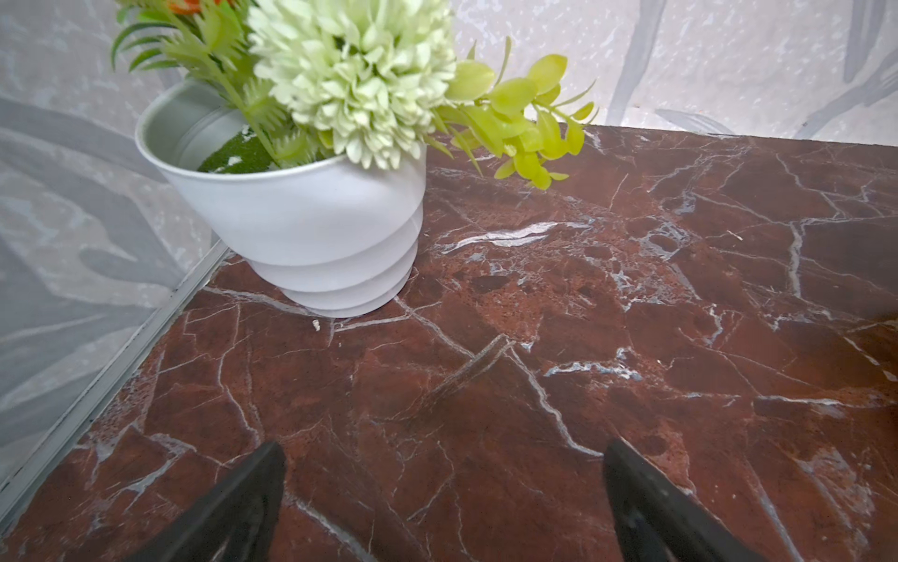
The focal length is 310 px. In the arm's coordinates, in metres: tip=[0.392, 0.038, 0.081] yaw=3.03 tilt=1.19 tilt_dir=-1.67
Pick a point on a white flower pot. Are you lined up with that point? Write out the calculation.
White flower pot: at (322, 223)
Spot straight below the gripper: (451, 500)
Offset right in the picture ≈ -0.051 m
Offset up in the picture ≈ 0.078 m
Picture right, in the arm's axes = (cos(yaw), sin(yaw)) = (cos(3.03), sin(3.03)) = (-0.994, 0.111)
Picture up, in the arm's axes = (-sin(yaw), cos(yaw)) = (-0.111, -0.994)
Move = offset right × picture right + offset up × picture up = -0.051 × (-0.994, 0.111) + 0.078 × (-0.111, -0.994) = (0.042, -0.083) m
New position = tip + move = (0.392, 0.038) + (0.042, -0.083) = (0.434, -0.045) m
Distance to move = √(0.042² + (-0.083)²) = 0.093 m
Lined up (within 0.02 m)? 0.093 ≥ 0.02, so no
